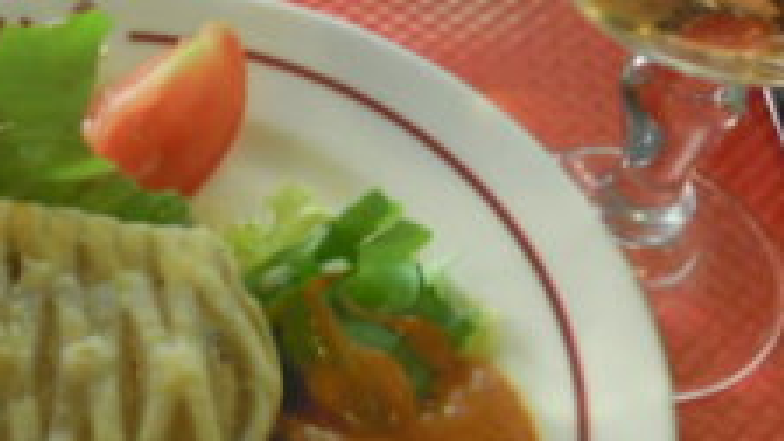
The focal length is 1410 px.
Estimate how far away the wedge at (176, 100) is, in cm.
33.1
